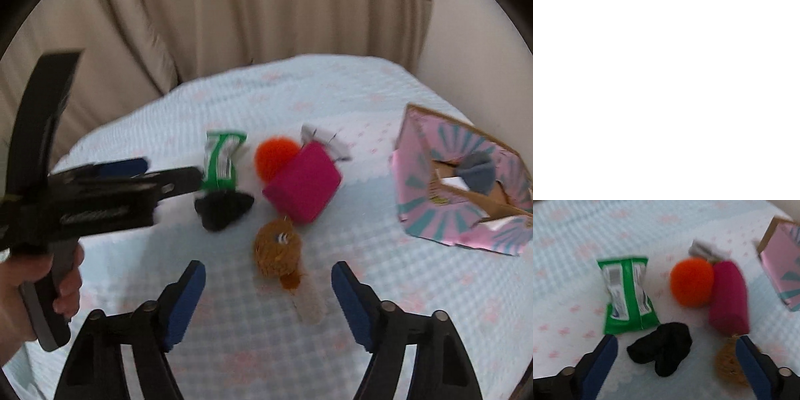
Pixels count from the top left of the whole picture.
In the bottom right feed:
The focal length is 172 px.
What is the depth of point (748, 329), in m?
0.212
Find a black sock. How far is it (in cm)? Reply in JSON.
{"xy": [662, 352], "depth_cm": 18.7}
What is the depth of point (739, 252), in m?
0.369
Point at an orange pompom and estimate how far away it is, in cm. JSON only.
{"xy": [692, 282], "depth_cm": 23.1}
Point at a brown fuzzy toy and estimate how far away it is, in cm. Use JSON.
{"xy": [728, 363], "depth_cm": 18.3}
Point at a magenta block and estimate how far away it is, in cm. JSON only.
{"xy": [728, 299], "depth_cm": 20.2}
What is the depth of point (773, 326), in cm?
25.8
